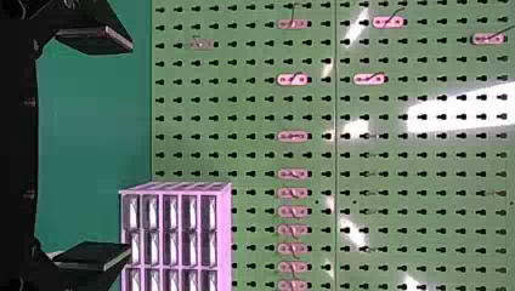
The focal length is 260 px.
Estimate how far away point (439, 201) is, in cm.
67.9
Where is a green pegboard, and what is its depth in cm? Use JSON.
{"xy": [405, 160], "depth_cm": 68.1}
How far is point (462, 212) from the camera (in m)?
0.694
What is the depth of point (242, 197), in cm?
70.4
